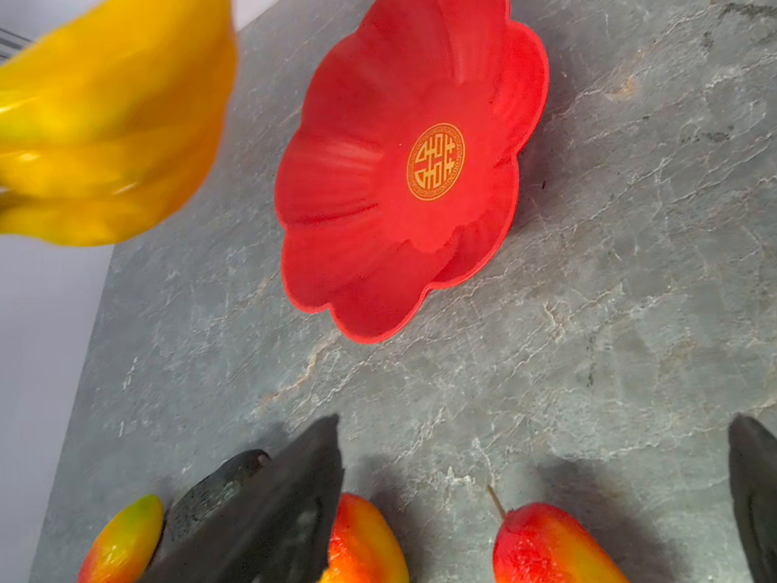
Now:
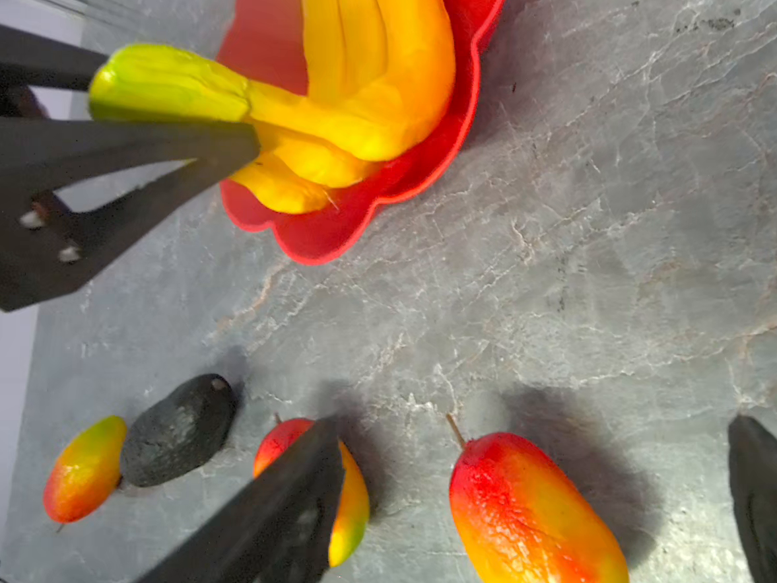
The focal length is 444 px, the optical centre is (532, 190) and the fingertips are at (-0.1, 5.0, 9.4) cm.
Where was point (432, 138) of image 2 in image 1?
[478, 231]
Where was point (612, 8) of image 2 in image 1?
[626, 121]
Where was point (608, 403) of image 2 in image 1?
[636, 474]
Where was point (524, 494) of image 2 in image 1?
[564, 559]
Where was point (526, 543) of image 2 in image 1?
out of view
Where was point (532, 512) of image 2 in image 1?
[572, 576]
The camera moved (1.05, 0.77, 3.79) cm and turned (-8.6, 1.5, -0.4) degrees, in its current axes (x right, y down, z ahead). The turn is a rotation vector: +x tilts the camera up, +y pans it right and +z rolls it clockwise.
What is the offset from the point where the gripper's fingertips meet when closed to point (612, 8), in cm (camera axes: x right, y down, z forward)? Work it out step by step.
Match in image 1: (626, 121)
Lens distortion: small, but non-square pixels can throw off triangulation
Depth ≈ 22.7 cm
Right of the camera ≈ 4.1 cm
Down from the camera ≈ -8.7 cm
Offset = (right, down, depth) - fingertips = (4.1, -8.7, 22.7) - (-0.1, 5.0, 9.4) = (4.2, -13.7, 13.3) cm
Is that point where the fingertips would close? no
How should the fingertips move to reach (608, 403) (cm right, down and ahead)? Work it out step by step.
Match in image 1: (636, 474)
Lens distortion: small, but non-square pixels can throw off triangulation
Depth ≈ 19.8 cm
Right of the camera ≈ 3.4 cm
Down from the camera ≈ 8.9 cm
Offset = (right, down, depth) - fingertips = (3.4, 8.9, 19.8) - (-0.1, 5.0, 9.4) = (3.5, 3.9, 10.4) cm
Is that point where the fingertips would close? no
